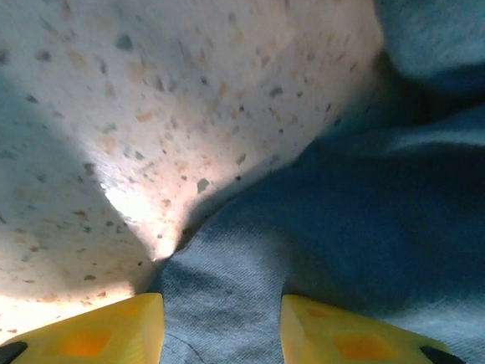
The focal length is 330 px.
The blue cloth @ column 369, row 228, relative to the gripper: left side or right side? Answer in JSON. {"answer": "right"}
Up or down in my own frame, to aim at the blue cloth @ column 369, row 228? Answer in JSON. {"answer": "up"}
